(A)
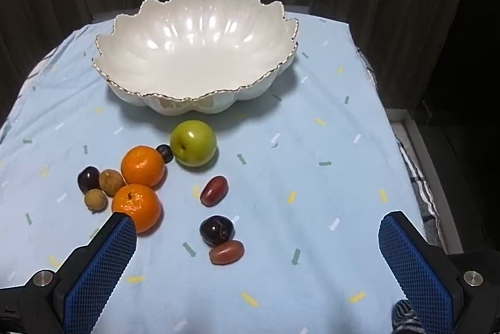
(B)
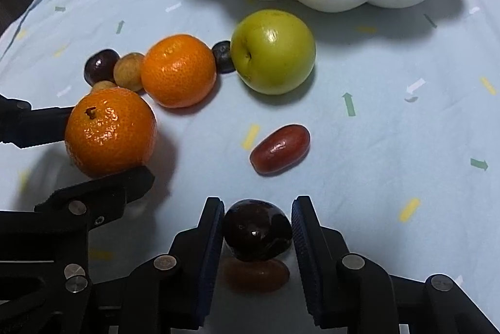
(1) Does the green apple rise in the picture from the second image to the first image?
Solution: no
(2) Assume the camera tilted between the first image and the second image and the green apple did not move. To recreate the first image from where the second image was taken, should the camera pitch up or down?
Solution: up
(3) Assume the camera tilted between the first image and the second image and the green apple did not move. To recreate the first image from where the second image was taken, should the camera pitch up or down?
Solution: up
